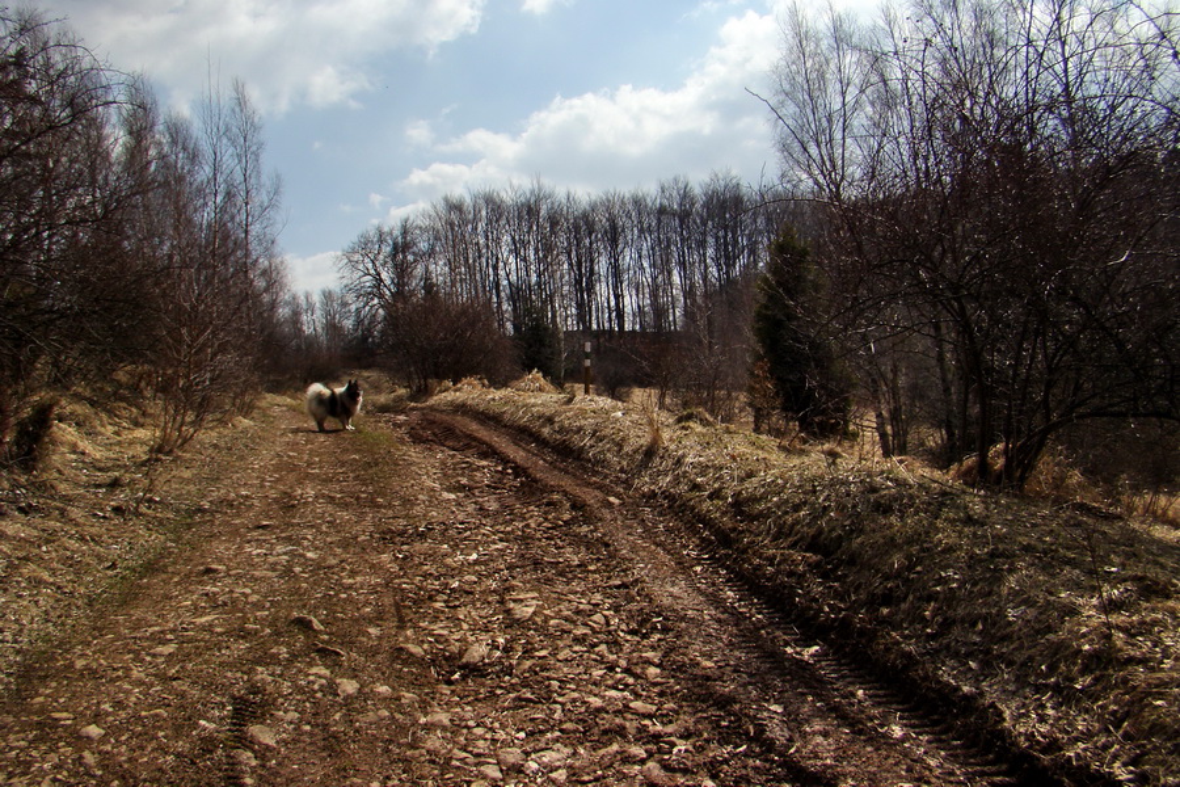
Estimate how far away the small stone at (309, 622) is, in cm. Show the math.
Edge pixels: (291, 616), (325, 628)
Physical size ≈ 20.6 cm
Size in pixels = √((325 − 291)² + (628 − 616)²) = 36 px
Focal length ≈ 660 px
Depth = focal length × physical size ÷ size in pixels = 660 × 20.6 ÷ 36 = 377.7 cm
